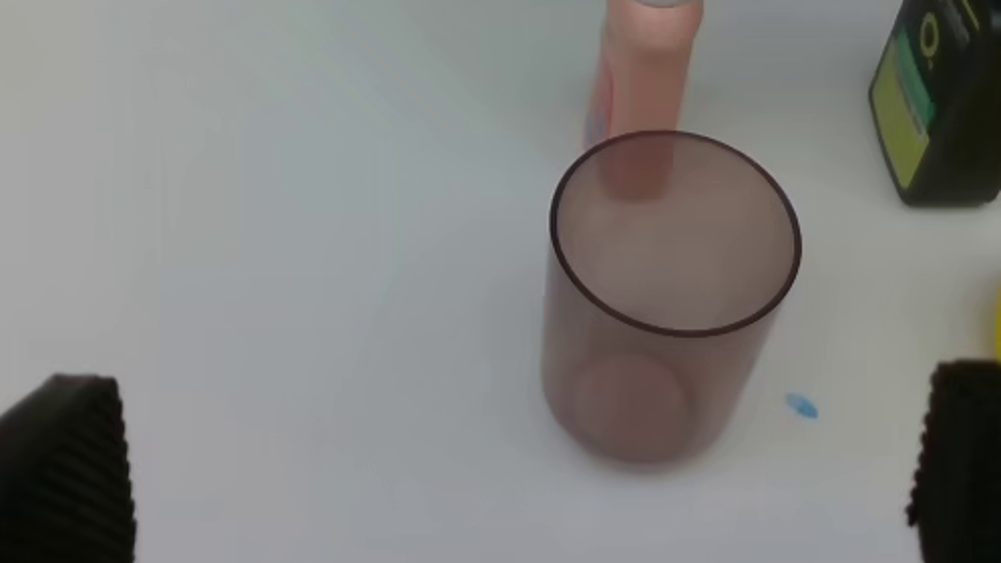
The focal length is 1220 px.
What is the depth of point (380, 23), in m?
0.538
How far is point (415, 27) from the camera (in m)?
0.538
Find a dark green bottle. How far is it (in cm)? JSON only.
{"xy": [987, 41], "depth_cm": 39.5}
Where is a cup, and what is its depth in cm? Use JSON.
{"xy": [670, 274], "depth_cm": 37.5}
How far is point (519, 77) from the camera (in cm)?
51.9
